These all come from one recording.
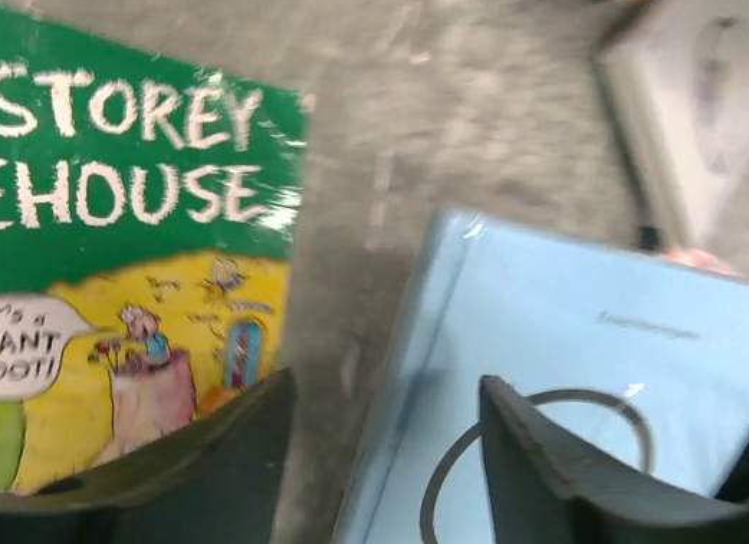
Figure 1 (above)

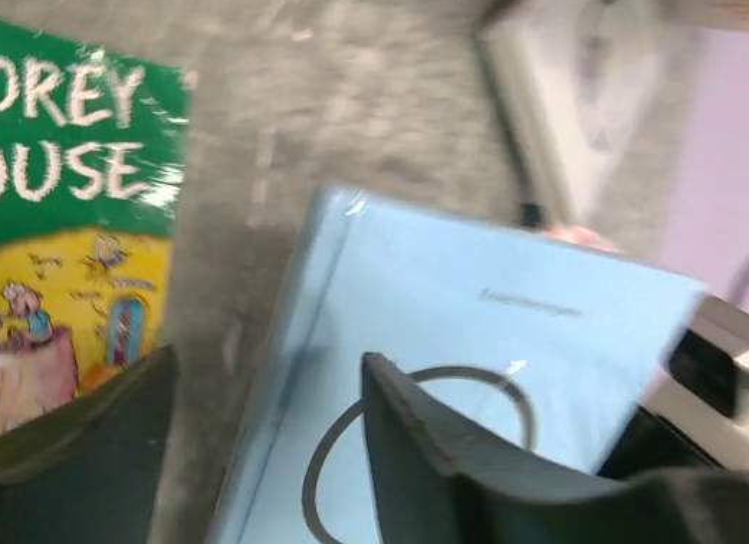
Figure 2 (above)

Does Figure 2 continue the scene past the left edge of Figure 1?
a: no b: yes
a
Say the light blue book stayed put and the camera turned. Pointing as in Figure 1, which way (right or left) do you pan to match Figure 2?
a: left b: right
b
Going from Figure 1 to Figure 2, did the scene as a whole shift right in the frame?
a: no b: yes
a
